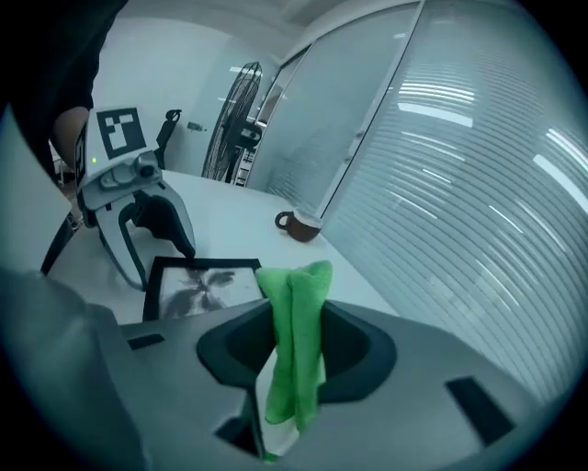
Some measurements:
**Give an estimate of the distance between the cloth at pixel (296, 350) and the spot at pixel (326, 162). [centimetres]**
Roughly 58.8 cm

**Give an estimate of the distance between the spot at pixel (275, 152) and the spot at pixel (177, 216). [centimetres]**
Roughly 95.3 cm

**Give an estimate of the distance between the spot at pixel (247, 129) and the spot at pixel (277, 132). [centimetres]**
Roughly 35.1 cm

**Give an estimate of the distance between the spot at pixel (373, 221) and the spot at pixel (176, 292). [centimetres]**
Roughly 45.5 cm

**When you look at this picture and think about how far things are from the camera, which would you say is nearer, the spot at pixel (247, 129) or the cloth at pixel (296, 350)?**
The cloth at pixel (296, 350)

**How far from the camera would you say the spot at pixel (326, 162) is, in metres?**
Roughly 0.526 m

